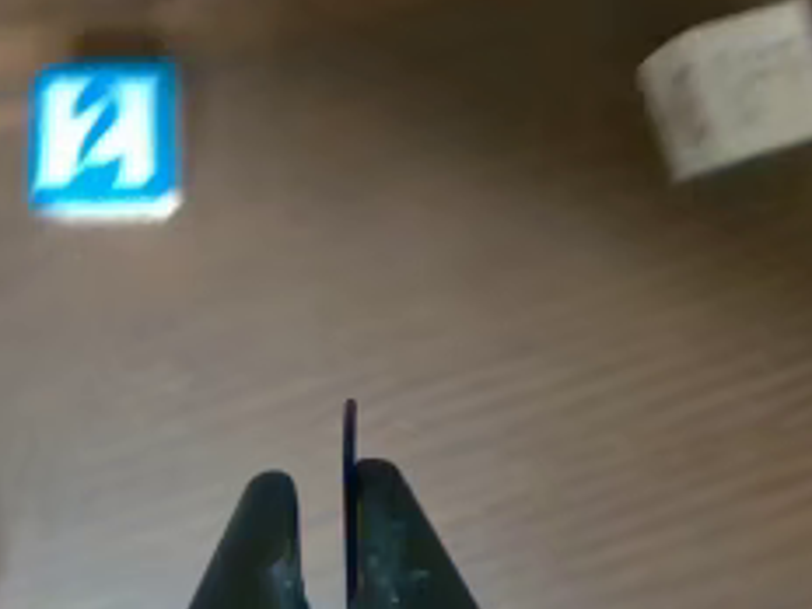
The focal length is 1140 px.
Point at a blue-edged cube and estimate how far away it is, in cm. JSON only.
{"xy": [110, 103], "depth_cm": 24.5}
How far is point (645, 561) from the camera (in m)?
0.263
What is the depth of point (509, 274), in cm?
27.3
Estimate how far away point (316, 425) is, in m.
0.265
